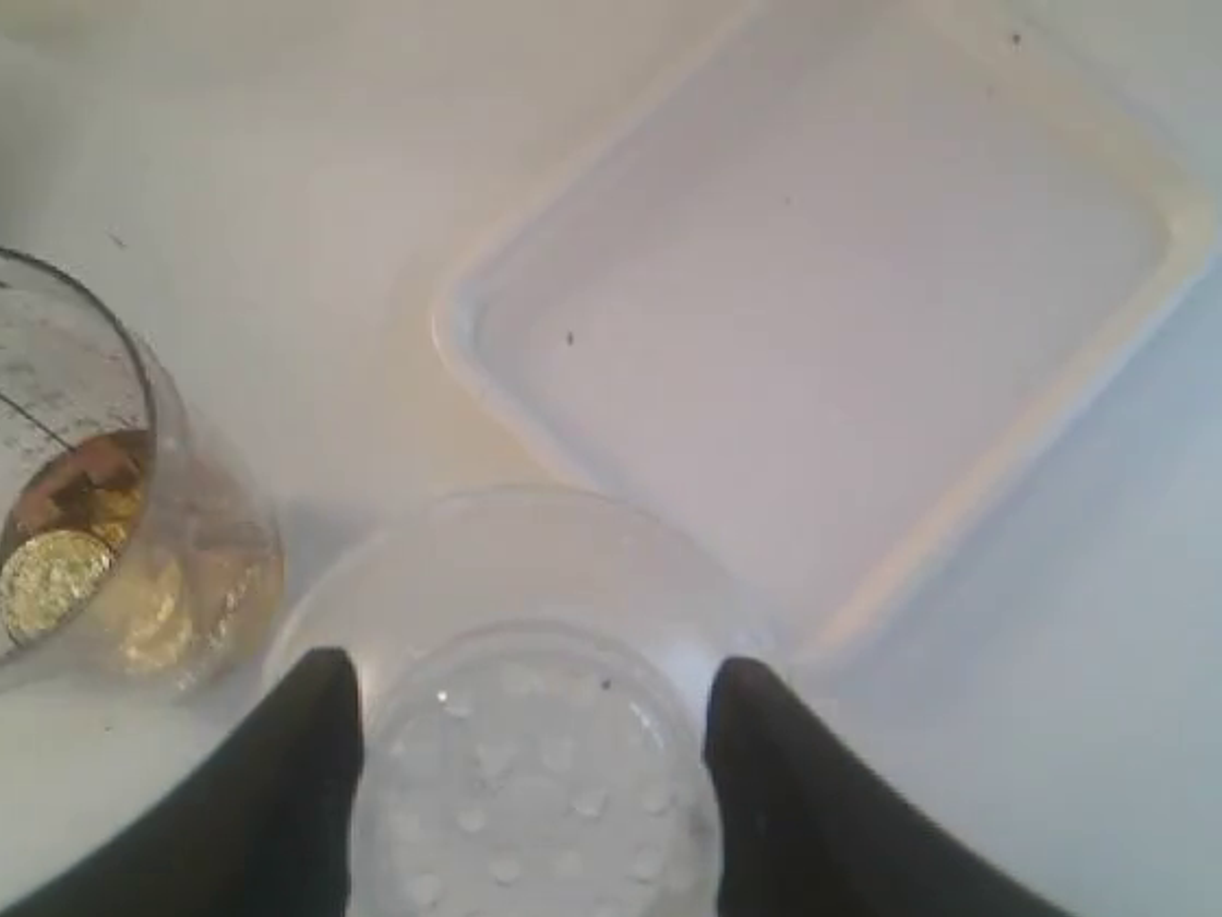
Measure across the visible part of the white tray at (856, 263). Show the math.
True span: about 17.7 cm
Edges: (643, 108), (1027, 464)
Span in pixels = sqrt((1027 - 643)^2 + (464 - 108)^2) = 524 px
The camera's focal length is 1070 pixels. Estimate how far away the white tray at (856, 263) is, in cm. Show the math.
Distance from the camera = focal length * true span / span in pixels = 1070 * 17.7 / 524 = 36.1 cm
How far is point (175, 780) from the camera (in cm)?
32.7
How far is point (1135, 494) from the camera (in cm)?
34.9
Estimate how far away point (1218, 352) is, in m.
0.36
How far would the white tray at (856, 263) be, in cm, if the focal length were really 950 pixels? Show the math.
Distance from the camera = focal length * true span / span in pixels = 950 * 17.7 / 524 = 32.1 cm
